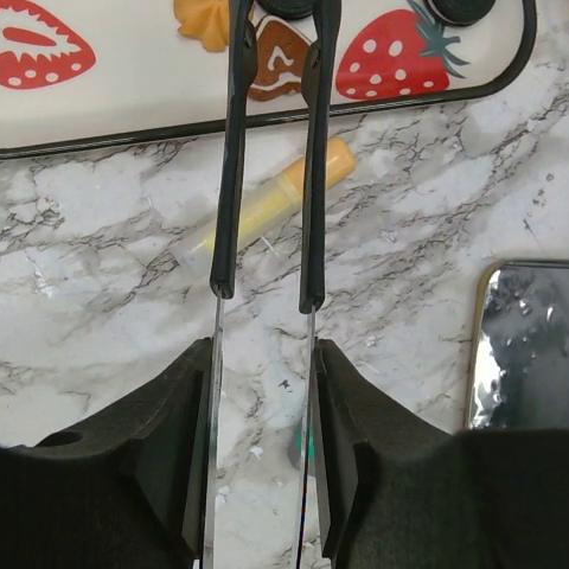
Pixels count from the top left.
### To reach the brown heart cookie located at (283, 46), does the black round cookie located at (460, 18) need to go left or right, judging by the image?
left

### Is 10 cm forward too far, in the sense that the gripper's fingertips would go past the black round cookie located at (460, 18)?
no

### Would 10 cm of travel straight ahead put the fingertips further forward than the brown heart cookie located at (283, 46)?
no

